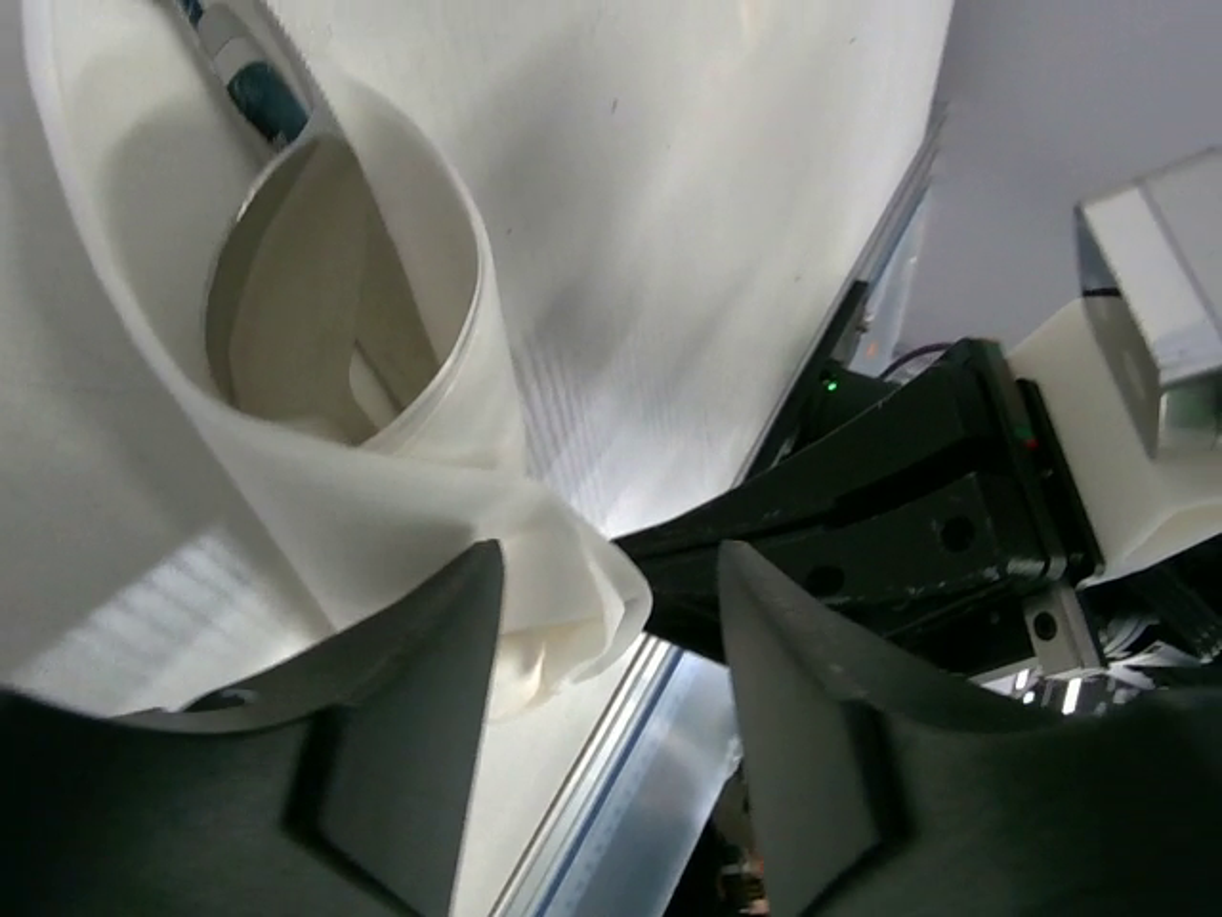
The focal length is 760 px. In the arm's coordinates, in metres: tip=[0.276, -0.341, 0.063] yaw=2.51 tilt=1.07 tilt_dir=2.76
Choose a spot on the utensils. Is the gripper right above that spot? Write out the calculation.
Utensils: pixel (308, 287)
Where the gripper would land: (490, 531)
Offset right in the image ≈ -0.010 m
Offset up in the image ≈ 0.053 m
Image right, in the arm's axes = (cos(yaw), sin(yaw)) = (cos(2.51), sin(2.51)) = (-0.807, 0.590)
Image up, in the arm's axes = (-sin(yaw), cos(yaw)) = (-0.590, -0.807)
Move = offset right × image right + offset up × image up = -0.010 × (-0.807, 0.590) + 0.053 × (-0.590, -0.807) = (-0.023, -0.049) m
New position = tip + move = (0.276, -0.341) + (-0.023, -0.049) = (0.253, -0.390) m
Length of the move = √((-0.023)² + (-0.049)²) = 0.054 m
Lined up (within 0.02 m)? 0.054 ≥ 0.02, so no
